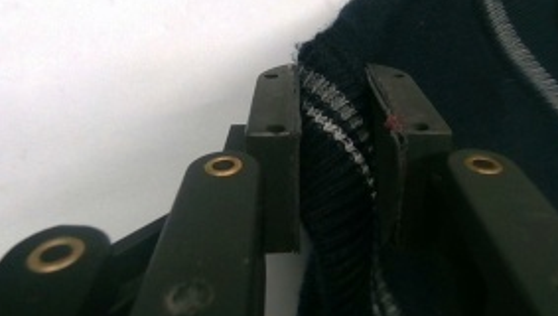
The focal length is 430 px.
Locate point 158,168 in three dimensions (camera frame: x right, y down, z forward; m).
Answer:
(-0.034, 0.003, 0.127)

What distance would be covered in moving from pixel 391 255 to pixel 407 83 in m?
0.042

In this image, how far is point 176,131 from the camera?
131 mm

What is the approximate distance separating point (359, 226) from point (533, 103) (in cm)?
9.0

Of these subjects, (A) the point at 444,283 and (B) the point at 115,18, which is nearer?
(A) the point at 444,283

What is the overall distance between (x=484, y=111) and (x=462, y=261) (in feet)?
0.290

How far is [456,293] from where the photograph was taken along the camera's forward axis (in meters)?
0.072

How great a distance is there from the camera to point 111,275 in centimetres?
6.6

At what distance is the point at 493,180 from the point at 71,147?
0.111 meters

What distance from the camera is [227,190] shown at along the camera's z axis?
73 mm

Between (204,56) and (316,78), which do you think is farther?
(204,56)

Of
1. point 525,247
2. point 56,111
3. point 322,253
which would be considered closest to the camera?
point 525,247

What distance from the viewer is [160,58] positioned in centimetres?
14.0

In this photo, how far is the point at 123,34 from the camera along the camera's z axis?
0.141 m

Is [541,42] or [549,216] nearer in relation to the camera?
[549,216]

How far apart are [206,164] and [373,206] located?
42 millimetres

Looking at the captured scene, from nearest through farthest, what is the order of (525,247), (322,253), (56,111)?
(525,247) < (322,253) < (56,111)

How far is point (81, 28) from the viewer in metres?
0.141

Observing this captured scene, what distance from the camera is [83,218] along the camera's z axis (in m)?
0.120

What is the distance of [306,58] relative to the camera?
0.124 meters

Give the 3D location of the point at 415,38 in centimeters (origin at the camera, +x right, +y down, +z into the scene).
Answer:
(4.9, -4.3, 14.8)

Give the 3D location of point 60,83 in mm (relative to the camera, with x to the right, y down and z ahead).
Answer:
(-66, -23, 133)

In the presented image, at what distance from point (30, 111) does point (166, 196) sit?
48 mm
